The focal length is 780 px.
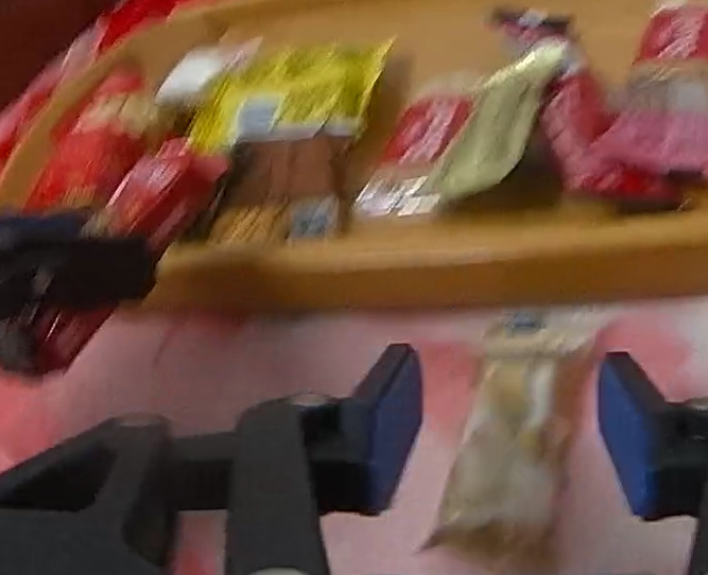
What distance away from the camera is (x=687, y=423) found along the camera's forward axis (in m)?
0.09

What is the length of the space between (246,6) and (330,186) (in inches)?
9.29

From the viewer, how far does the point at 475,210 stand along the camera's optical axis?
26.0 cm

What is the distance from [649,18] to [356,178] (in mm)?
156

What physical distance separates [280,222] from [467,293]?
0.08 meters

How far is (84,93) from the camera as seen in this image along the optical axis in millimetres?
391

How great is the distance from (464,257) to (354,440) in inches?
4.96

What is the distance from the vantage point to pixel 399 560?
0.18m

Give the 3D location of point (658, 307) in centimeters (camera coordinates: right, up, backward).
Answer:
(8.4, -0.7, -21.0)

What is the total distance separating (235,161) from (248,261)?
0.232ft

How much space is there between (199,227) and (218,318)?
0.124ft

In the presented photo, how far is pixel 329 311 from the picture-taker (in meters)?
0.26

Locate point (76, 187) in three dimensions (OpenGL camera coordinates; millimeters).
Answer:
(-115, 37, -310)

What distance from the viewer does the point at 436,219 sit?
0.868ft

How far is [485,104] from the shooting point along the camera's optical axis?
0.879 ft

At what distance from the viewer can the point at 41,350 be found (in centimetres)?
19.1

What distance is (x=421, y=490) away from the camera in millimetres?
198

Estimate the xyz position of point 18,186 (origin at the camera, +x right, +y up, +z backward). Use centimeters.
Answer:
(-15.8, 4.1, -34.4)
